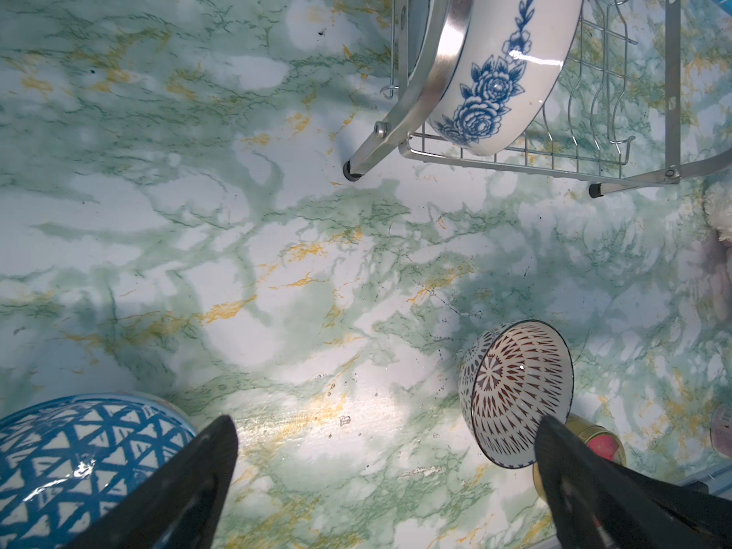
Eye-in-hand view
How far ahead of your fingertips is the blue-lattice bowl at pixel (31, 481), counting only the way the gripper faces (meters)?
0.036
left or right of the jaws: the blue-lattice bowl at pixel (31, 481)
left
How far is the brown-patterned bowl at pixel (516, 367) from the end of the gripper fingers (meters)?
0.257
